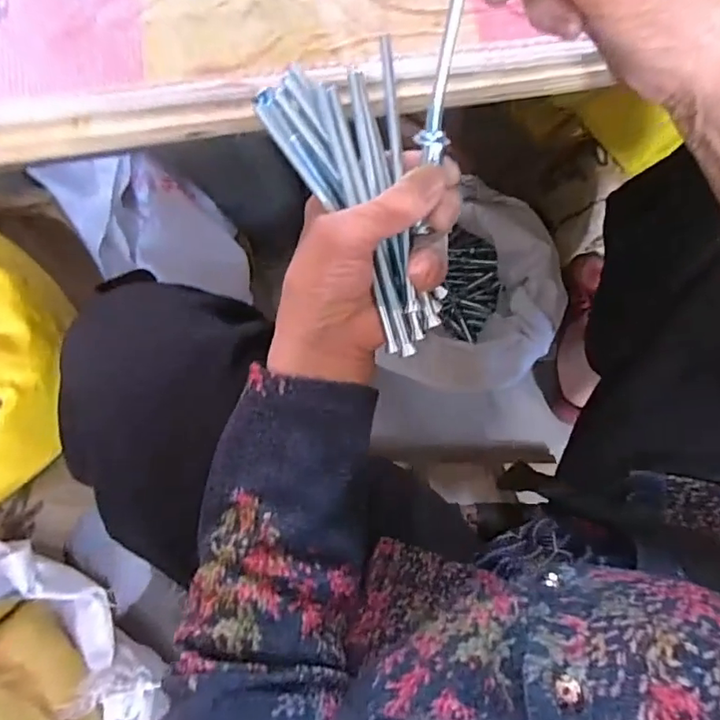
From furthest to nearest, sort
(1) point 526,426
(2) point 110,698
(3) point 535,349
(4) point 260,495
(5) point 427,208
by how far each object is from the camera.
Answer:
(1) point 526,426
(3) point 535,349
(2) point 110,698
(4) point 260,495
(5) point 427,208

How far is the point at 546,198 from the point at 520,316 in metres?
0.17

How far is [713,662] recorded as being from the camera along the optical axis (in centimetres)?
21.2

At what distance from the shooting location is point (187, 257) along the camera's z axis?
608mm

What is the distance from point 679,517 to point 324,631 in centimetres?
24.7

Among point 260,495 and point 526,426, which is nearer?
point 260,495

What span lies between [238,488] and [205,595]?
0.199 ft

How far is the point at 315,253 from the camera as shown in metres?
0.27

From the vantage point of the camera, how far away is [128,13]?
0.34 meters

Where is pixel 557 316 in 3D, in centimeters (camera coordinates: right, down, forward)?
(23.5, -5.3, 64.3)

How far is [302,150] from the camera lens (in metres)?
0.29

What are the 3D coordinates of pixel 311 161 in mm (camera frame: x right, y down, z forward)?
(-25, -106, 290)

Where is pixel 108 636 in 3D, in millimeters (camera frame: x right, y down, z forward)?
(-228, 251, 526)

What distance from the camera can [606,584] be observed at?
0.909ft

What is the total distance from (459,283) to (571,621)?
1.861 ft

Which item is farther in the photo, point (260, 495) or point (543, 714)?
point (260, 495)

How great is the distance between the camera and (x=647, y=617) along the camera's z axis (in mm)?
239

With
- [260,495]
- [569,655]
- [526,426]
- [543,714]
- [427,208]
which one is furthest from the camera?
[526,426]

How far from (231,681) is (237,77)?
13.23 inches

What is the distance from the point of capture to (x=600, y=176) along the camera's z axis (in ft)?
2.21

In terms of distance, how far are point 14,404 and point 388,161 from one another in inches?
13.75

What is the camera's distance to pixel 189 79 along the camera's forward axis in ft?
1.09

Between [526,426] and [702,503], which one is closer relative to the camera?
[702,503]
